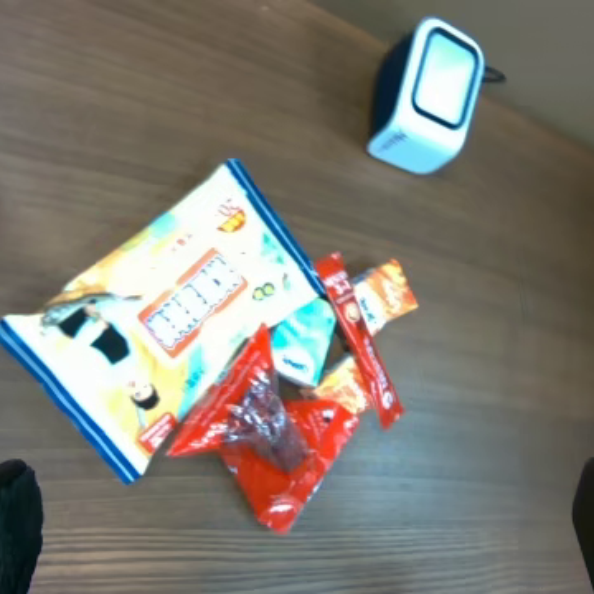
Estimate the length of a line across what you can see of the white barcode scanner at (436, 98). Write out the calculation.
Actual size ≈ 10.0 cm
Opposite edges: (376, 81), (472, 109)
Size in pixels = √((472 - 376)² + (109 - 81)²) = 100 px
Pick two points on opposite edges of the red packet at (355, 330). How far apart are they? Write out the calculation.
Actual size ≈ 15.4 cm
Opposite edges: (326, 258), (393, 421)
Size in pixels = √((393 - 326)² + (421 - 258)²) = 176 px
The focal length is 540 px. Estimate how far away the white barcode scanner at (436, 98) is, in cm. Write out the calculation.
Distance = focal length · actual size / size in pixels = 540 · 10.0 / 100 = 54.0 cm
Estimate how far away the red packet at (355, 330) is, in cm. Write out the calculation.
Distance = focal length · actual size / size in pixels = 540 · 15.4 / 176 = 47.2 cm
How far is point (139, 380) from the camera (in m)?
0.36
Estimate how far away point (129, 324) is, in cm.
36.7
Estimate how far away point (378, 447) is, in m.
0.50
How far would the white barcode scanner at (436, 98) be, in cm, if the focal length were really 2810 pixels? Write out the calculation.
Distance = focal length · actual size / size in pixels = 2810 · 10.0 / 100 = 281.0 cm
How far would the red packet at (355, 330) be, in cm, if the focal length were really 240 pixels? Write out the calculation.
Distance = focal length · actual size / size in pixels = 240 · 15.4 / 176 = 21.0 cm
